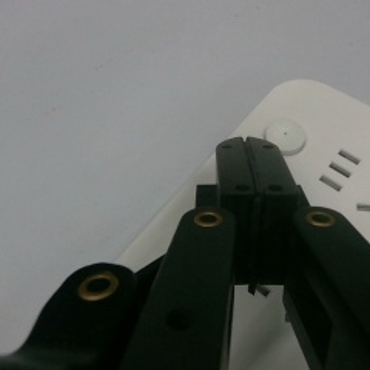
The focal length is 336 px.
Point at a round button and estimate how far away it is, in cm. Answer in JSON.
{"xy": [286, 136], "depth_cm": 12.0}
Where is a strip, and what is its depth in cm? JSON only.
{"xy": [364, 191], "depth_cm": 11.1}
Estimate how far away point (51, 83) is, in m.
0.179
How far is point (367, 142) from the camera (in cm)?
11.9
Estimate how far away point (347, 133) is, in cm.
12.1
